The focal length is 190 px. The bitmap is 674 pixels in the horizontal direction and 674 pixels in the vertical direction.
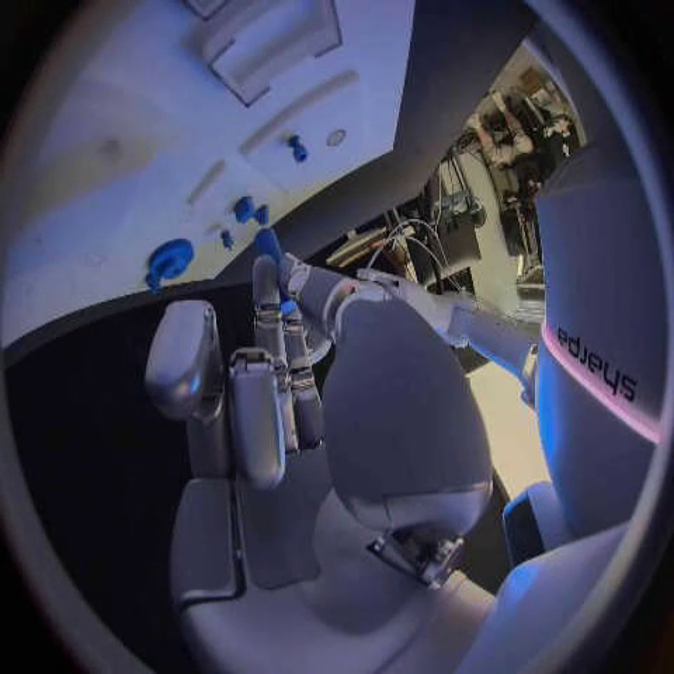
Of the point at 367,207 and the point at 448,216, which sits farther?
the point at 448,216

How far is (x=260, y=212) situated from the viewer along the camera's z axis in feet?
0.693

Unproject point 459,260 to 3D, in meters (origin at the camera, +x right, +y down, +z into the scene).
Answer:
(1.019, -0.493, 1.261)

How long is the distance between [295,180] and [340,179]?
92 millimetres

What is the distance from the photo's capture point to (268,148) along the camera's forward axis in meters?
0.130

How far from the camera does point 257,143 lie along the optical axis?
120 millimetres

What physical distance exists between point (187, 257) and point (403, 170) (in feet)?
1.339

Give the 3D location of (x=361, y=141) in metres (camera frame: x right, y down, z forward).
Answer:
(0.035, -0.191, 0.180)

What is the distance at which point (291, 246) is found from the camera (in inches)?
17.77

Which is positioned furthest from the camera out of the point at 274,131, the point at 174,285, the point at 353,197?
the point at 353,197

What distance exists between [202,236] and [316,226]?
279 mm

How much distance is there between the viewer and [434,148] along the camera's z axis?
25.8 centimetres

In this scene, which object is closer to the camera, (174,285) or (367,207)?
(174,285)

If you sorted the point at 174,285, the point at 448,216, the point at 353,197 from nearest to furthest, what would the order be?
the point at 174,285 → the point at 353,197 → the point at 448,216

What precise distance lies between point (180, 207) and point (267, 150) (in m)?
0.093

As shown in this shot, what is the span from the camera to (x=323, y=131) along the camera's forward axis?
0.141 m

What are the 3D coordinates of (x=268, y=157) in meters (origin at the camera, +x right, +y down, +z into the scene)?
(-0.061, -0.137, 0.142)

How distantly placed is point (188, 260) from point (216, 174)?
0.113 meters

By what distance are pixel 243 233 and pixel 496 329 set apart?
552 mm

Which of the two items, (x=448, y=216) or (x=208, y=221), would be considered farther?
(x=448, y=216)

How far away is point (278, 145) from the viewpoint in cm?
13.3

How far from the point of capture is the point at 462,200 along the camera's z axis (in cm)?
111.2

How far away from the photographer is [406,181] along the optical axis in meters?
0.389
